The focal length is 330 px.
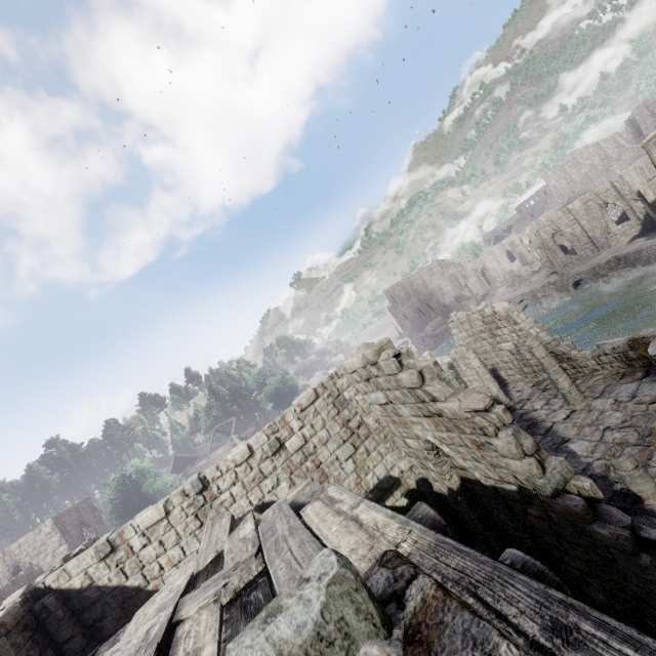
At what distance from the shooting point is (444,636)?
3.87 ft

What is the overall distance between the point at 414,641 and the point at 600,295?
40.1 m

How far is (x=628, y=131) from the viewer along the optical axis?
53.1 meters

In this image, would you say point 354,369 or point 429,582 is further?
point 354,369

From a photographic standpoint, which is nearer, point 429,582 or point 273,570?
point 429,582

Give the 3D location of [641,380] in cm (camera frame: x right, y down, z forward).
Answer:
(1180, 199, 1236)

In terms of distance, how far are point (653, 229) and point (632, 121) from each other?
33.4 metres

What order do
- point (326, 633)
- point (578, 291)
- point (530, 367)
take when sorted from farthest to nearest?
point (578, 291) > point (530, 367) > point (326, 633)

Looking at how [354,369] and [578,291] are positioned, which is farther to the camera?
[578,291]

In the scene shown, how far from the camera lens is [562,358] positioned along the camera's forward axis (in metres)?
15.6

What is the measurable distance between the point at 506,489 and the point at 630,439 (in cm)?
673

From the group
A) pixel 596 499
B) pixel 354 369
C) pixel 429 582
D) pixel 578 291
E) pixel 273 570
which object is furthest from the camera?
pixel 578 291

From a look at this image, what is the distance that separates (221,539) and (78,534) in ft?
92.0

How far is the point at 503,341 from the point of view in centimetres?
1786

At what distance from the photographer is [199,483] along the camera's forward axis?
29.8 feet

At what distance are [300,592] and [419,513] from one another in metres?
2.42

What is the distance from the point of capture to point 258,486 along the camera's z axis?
9594mm

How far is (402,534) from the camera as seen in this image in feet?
9.30

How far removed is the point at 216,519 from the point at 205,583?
2935 millimetres

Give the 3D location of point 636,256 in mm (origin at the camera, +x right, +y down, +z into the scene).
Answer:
(29052, -6719, 30938)

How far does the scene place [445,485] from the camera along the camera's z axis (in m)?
9.61

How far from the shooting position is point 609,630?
4.54 feet

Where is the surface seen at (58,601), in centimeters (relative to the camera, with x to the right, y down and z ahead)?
(-630, 640, 768)
